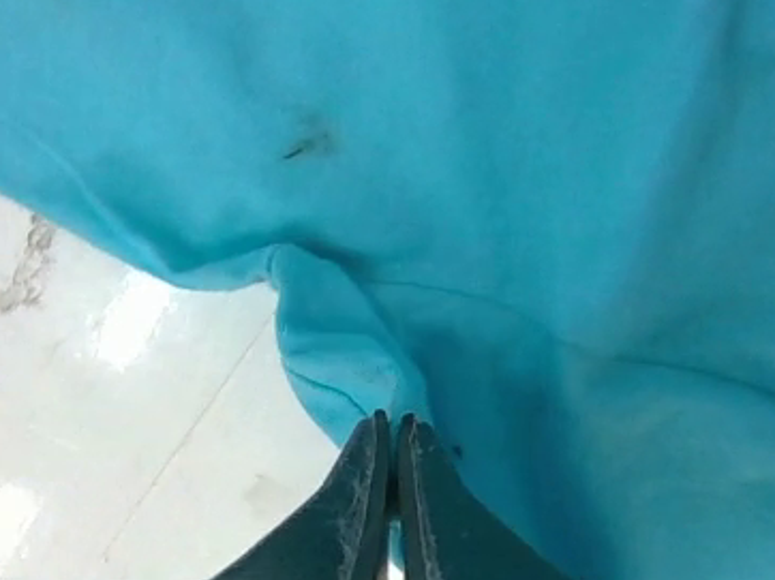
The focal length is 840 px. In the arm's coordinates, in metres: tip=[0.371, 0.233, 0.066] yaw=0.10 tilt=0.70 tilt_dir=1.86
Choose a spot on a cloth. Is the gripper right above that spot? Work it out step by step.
Cloth: pixel (645, 146)
Spot straight below the gripper: (420, 392)
Gap right in the picture ≈ 0.046 m
Gap up in the picture ≈ 0.053 m
Picture right, in the arm's axes = (cos(yaw), sin(yaw)) = (cos(0.10), sin(0.10)) = (0.995, 0.100)
Picture up, in the arm's axes = (-sin(yaw), cos(yaw)) = (-0.100, 0.995)
Move = gap right · picture right + gap up · picture up = 0.046 · (0.995, 0.100) + 0.053 · (-0.100, 0.995) = (0.040, 0.057) m
Target = tip + move = (0.371, 0.233) + (0.040, 0.057) = (0.411, 0.290) m
Distance to move = √(0.040² + 0.057²) = 0.070 m
Lined up (within 0.02 m)? 0.070 ≥ 0.02, so no
